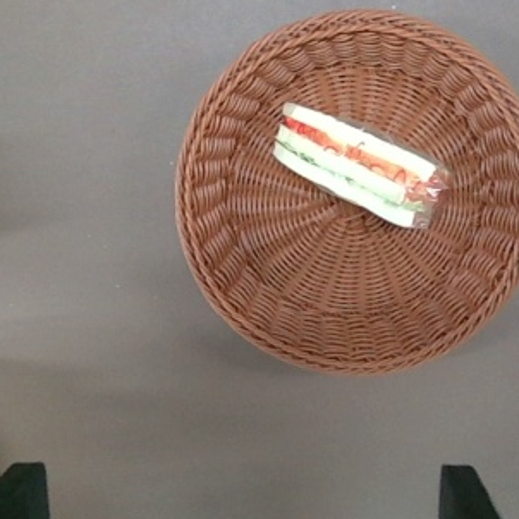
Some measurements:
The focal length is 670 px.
Input: If you covered the half of the photo that does show the sandwich, which half would stay visible, left or right?
[1] left [2] right
Output: 1
Input: Is a rightward sweep from the image centre the one that risks meeting the sandwich?
[1] yes [2] no
Output: 1
Input: Which would take more copies to span the length of a table: the sandwich or the round reddish-brown wicker basket at pixel (262,306)?
[1] the round reddish-brown wicker basket [2] the sandwich
Output: 2
Input: If the round reddish-brown wicker basket at pixel (262,306) and the sandwich were each packed in a box cut exactly to size, which box would the round reddish-brown wicker basket at pixel (262,306) go into, the smaller box or the bigger box?
[1] the smaller box [2] the bigger box
Output: 2
